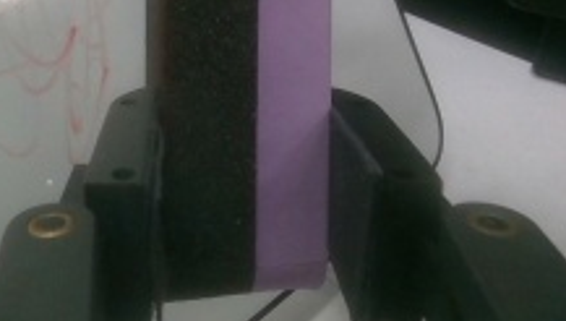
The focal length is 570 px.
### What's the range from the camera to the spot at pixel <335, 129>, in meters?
Roughly 0.085m.

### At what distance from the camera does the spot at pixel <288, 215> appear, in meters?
About 0.086m.

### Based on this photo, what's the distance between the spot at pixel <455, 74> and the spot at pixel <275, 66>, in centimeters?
My estimate is 40.7cm.

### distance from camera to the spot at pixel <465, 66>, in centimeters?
That's 47.7cm.

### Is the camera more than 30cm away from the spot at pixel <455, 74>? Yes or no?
Yes.

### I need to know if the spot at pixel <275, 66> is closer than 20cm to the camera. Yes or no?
Yes.

